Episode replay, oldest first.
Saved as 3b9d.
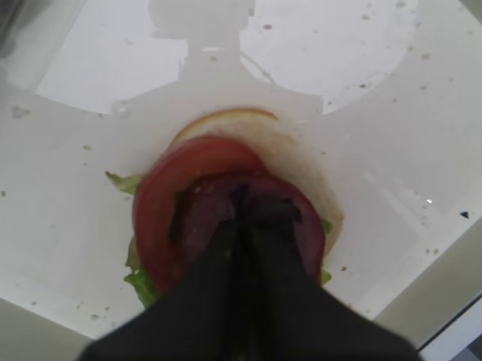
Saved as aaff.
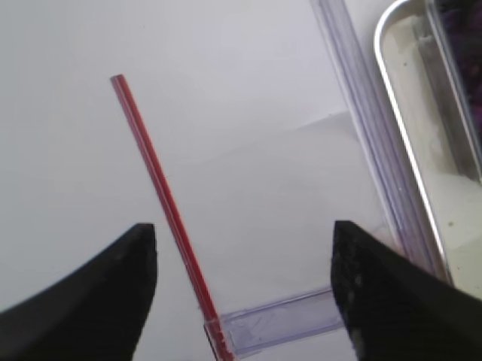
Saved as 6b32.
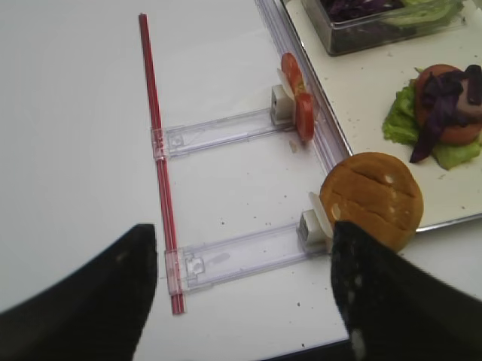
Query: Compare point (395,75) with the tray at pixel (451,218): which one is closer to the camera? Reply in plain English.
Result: Looking at point (395,75) and the tray at pixel (451,218), what sits nearer the lens is the tray at pixel (451,218).
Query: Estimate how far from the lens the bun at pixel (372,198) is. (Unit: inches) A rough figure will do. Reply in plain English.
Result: The camera sees the bun at pixel (372,198) at a depth of 11 inches.
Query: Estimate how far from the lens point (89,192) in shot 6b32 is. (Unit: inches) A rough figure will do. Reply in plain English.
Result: The camera depth at point (89,192) in shot 6b32 is 15 inches.
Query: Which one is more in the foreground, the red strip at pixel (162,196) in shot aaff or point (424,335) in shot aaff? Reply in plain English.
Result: Of point (424,335) in shot aaff and the red strip at pixel (162,196) in shot aaff, the one nearer the lens is point (424,335) in shot aaff.
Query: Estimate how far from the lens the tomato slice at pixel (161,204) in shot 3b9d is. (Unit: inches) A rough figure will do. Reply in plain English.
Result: From where the picture was taken, the tomato slice at pixel (161,204) in shot 3b9d is about 5 inches away.
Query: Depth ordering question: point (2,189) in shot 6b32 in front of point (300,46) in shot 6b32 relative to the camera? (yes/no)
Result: yes
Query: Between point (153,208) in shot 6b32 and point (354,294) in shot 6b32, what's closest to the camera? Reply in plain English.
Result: In the comparison between point (153,208) in shot 6b32 and point (354,294) in shot 6b32, the closer to the camera is point (354,294) in shot 6b32.
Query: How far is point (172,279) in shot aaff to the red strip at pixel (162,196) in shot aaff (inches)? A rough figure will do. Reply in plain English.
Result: The Euclidean distance from point (172,279) in shot aaff to the red strip at pixel (162,196) in shot aaff measures 3 inches.
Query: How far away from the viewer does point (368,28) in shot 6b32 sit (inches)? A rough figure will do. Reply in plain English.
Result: Looking through the camera, point (368,28) in shot 6b32 is about 17 inches away.
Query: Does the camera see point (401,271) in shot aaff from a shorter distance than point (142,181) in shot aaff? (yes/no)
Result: yes
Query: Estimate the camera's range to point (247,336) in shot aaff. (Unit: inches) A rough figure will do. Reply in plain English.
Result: The camera depth at point (247,336) in shot aaff is 12 inches.
